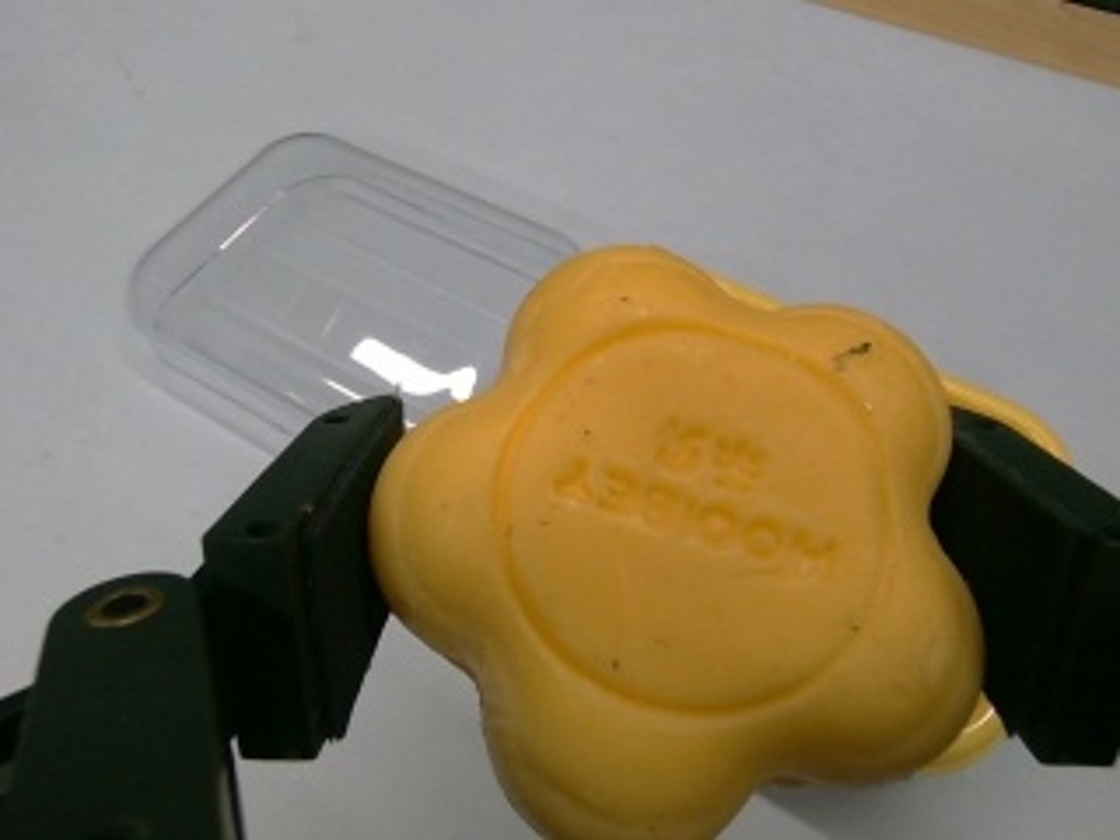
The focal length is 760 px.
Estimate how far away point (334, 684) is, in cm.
7.1
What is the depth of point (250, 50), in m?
0.318
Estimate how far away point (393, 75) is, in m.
0.308
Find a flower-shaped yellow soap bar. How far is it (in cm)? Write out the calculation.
Location: (659, 554)
Endpoints: (382, 582), (930, 503)
Span in pixels = sqrt((930 - 382)^2 + (582 - 503)^2) = 554 px
Real span ≈ 4.8 cm
Distance from the camera = focal length * real span / span in pixels = 760 * 4.8 / 554 = 6.6 cm
